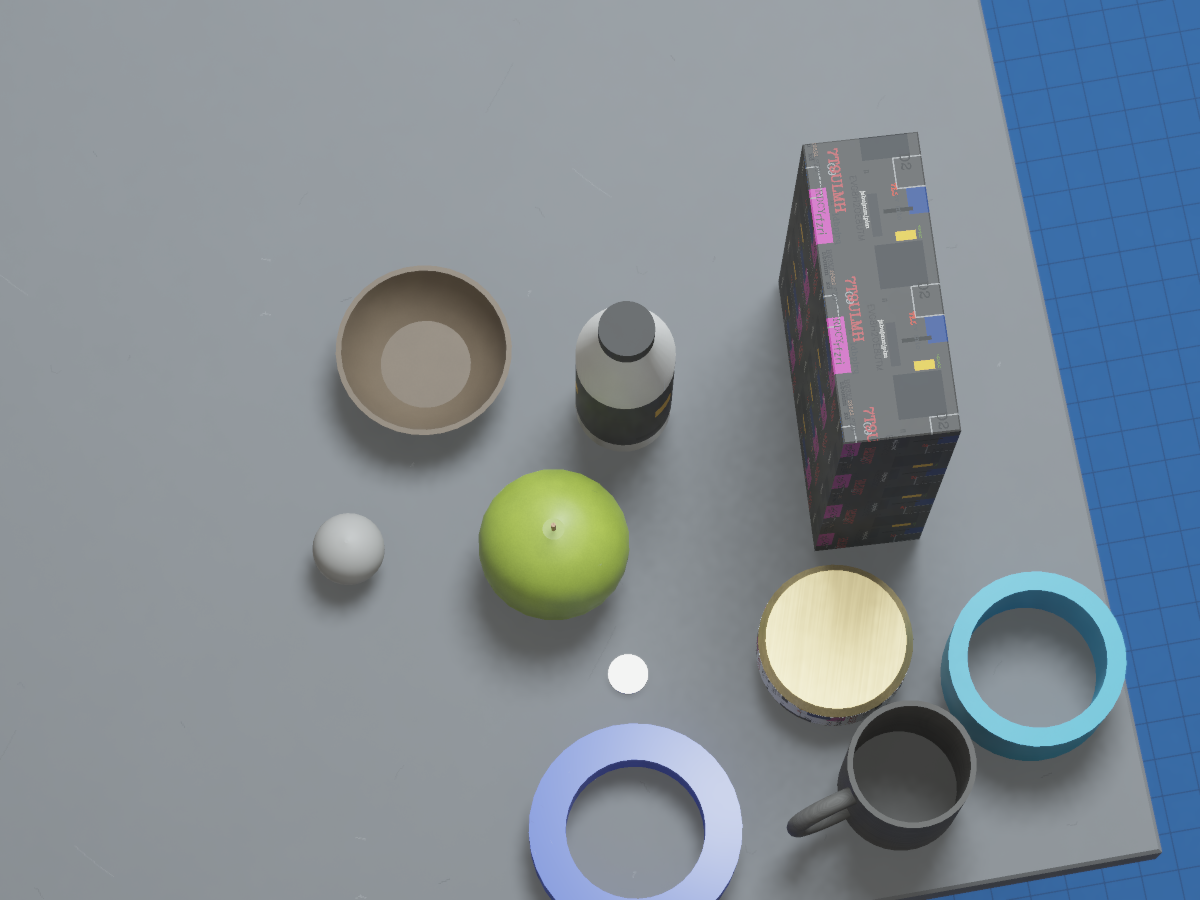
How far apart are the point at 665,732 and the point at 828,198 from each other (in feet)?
1.089

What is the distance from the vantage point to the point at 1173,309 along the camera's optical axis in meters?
3.192

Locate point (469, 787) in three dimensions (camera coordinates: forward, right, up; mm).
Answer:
(2142, -72, -185)

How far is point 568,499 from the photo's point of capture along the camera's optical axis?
2106mm

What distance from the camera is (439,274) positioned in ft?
7.151

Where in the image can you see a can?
[834, 645]

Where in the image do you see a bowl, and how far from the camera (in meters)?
(423, 350), 2.198 meters

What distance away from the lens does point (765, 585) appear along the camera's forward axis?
2170 mm

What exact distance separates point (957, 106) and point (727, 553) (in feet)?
0.969

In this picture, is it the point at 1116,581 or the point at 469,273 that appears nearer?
the point at 469,273

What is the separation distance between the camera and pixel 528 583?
2103mm

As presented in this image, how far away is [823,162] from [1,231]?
0.516 m

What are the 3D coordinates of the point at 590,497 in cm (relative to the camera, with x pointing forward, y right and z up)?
(211.2, -0.5, -2.6)

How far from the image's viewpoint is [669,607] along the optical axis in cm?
216.7

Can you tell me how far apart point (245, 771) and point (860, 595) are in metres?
0.351

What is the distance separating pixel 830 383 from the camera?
1.970 m

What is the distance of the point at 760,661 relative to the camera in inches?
83.94

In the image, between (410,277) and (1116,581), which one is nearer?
(410,277)

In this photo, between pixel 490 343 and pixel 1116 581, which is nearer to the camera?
pixel 490 343
